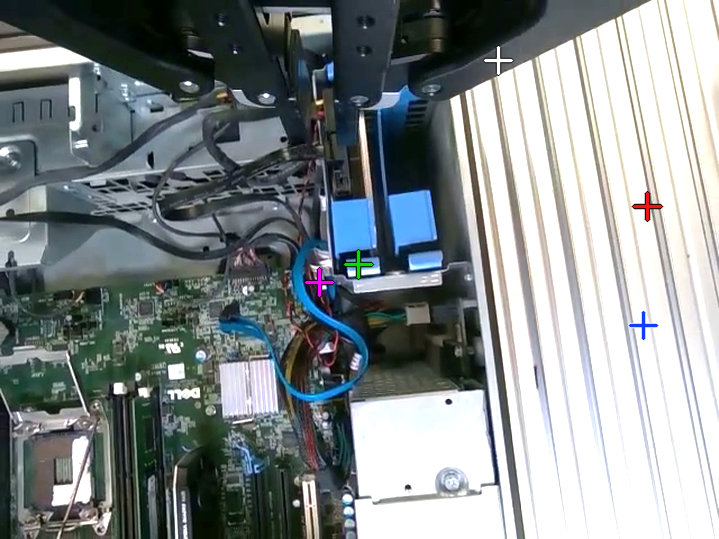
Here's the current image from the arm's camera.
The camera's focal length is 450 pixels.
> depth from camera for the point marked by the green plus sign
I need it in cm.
About 21.8 centimetres from the camera.
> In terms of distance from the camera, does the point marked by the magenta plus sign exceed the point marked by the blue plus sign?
No.
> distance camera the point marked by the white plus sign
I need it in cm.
Looks like 8.9 centimetres.
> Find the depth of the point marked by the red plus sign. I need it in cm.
The point marked by the red plus sign sits about 37.2 centimetres away.
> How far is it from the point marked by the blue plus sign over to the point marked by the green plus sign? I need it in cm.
About 27.9 centimetres.
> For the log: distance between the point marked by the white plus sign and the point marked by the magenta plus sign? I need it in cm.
Estimated: 22.7 centimetres.
